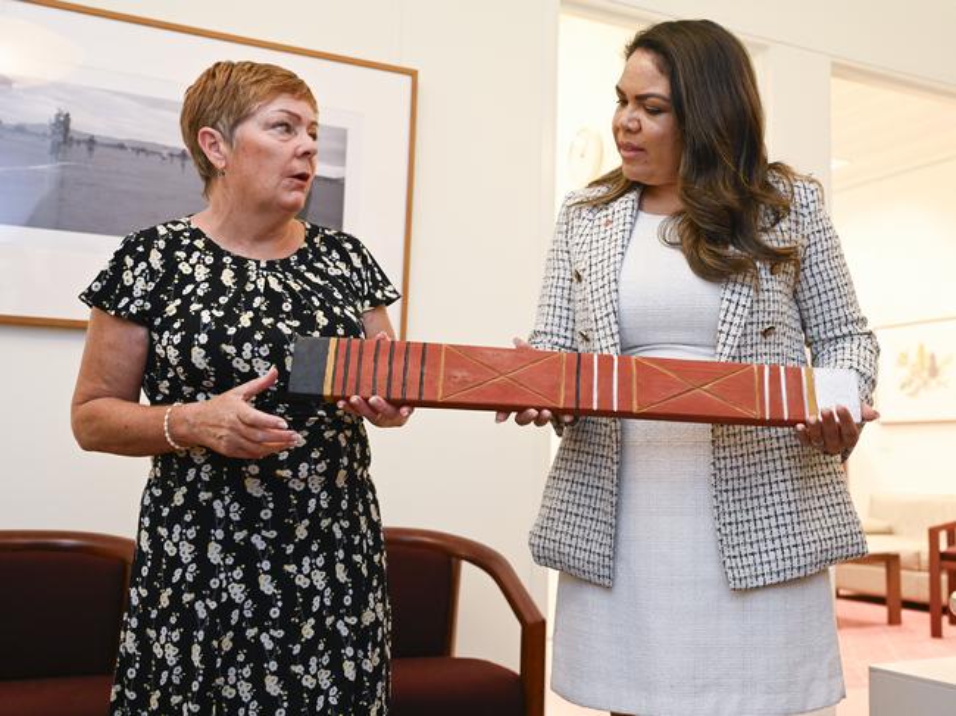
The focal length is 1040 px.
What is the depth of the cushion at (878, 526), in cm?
832.8
